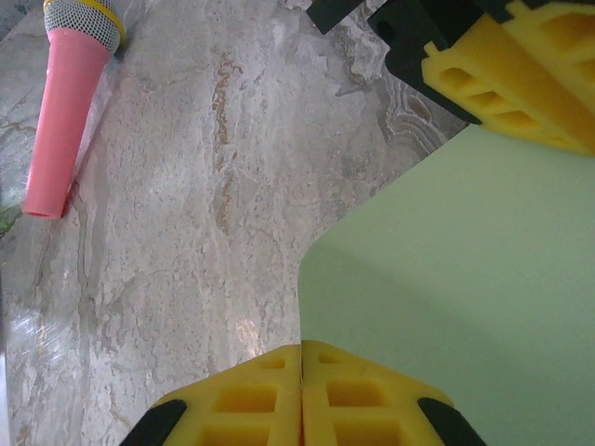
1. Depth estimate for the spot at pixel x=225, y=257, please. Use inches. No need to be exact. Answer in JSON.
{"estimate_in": 7}
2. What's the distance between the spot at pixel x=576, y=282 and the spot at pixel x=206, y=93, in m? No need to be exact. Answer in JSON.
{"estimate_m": 0.21}
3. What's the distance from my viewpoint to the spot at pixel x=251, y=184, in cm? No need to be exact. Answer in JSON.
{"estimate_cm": 19}
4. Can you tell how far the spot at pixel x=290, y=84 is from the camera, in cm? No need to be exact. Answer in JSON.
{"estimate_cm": 20}
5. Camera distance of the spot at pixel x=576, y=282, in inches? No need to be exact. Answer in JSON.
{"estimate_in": 4}
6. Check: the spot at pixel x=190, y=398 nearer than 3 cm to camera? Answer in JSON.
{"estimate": false}
